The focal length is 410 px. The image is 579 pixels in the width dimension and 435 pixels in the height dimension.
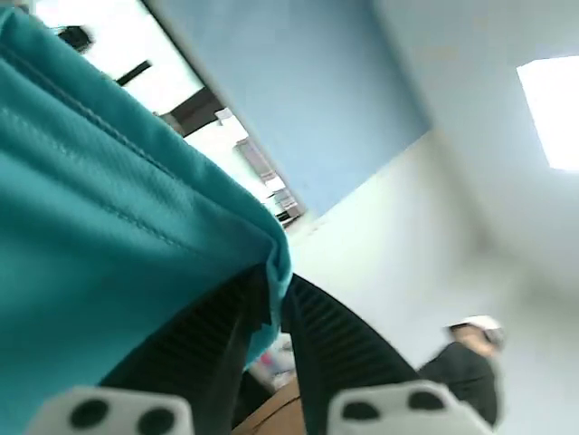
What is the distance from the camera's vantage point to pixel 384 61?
2755 millimetres

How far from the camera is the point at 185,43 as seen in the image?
235.3cm

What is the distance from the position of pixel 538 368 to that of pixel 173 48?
3.19 metres

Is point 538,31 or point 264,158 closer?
point 538,31

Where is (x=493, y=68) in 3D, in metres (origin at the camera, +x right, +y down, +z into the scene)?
(1.098, -0.841, 2.308)

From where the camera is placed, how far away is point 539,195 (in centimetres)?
265.7

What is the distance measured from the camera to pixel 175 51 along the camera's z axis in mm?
2464

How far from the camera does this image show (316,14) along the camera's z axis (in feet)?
8.35

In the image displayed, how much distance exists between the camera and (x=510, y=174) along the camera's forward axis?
2.75m

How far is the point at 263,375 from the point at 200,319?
84.11 inches

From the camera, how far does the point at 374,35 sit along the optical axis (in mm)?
2696

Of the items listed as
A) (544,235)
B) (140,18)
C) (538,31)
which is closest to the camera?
(538,31)

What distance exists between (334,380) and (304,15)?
9.034 ft

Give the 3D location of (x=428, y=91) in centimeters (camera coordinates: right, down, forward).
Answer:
(89.6, -87.4, 282.6)

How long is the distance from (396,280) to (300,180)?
3.764 ft

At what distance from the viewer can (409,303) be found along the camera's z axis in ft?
10.81

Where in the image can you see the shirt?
(91, 227)
